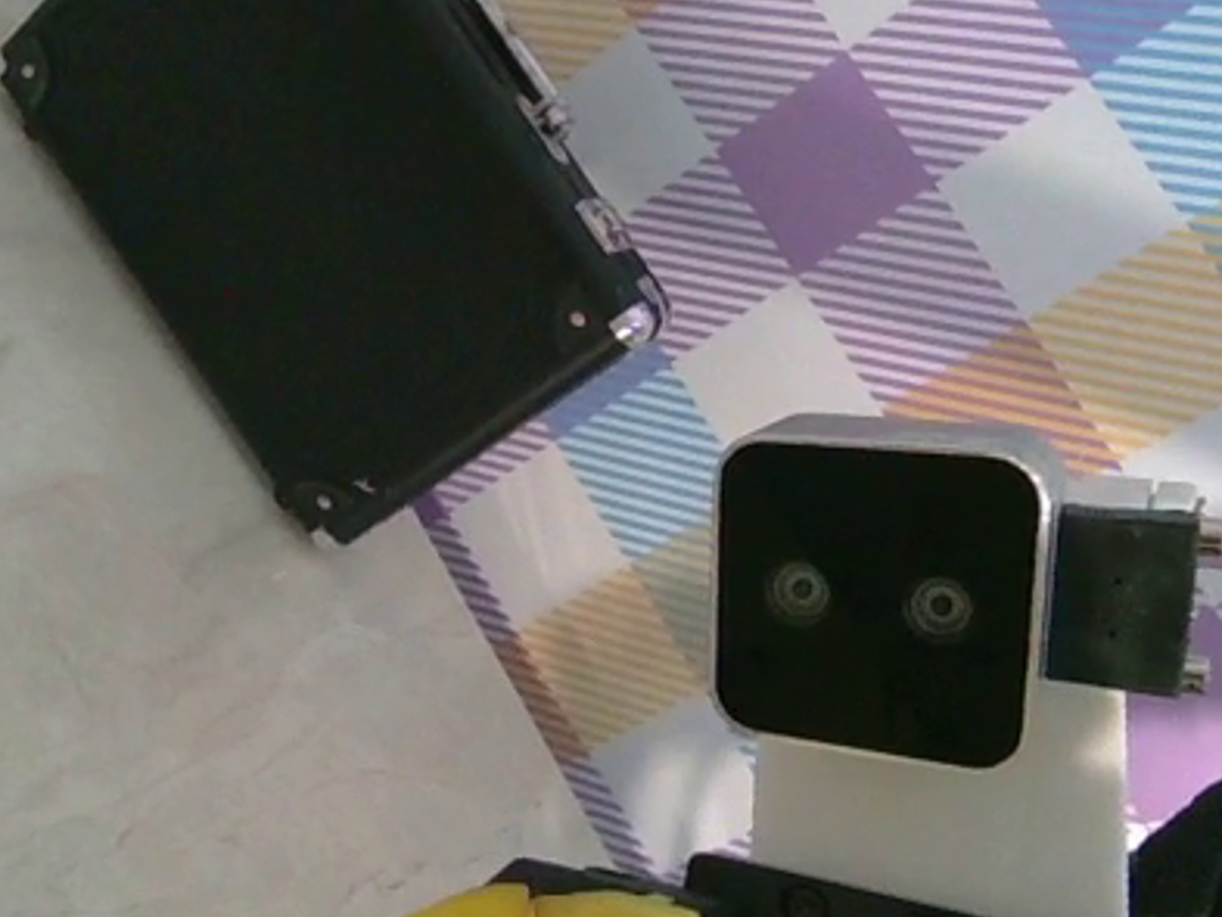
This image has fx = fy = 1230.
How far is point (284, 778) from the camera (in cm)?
51.8
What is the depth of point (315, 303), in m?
0.571
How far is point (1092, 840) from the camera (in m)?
0.152
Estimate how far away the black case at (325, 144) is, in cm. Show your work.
True span ≈ 21.6 cm
Endpoints: (130, 276), (502, 26)
Apparent span = √((502 - 130)² + (276 - 26)²) = 448 px
Depth = focal length · true span / apparent span = 1230 · 21.6 / 448 = 59.3 cm
